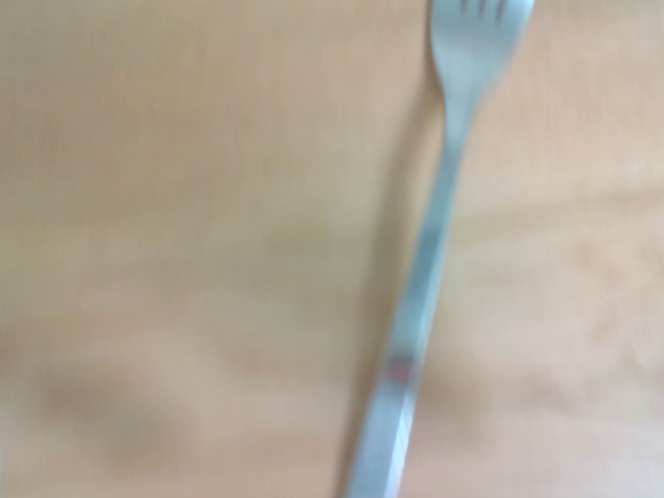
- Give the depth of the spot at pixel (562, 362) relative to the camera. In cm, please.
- 18.8 cm from the camera.
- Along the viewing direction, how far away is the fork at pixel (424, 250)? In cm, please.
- It's 18.7 cm away.
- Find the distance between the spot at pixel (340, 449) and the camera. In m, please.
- Roughly 0.182 m from the viewpoint.
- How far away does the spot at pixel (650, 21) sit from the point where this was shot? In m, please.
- 0.197 m from the camera.
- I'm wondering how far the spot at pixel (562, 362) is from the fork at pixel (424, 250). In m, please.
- That's roughly 0.051 m.
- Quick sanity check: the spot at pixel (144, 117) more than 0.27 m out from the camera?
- No.
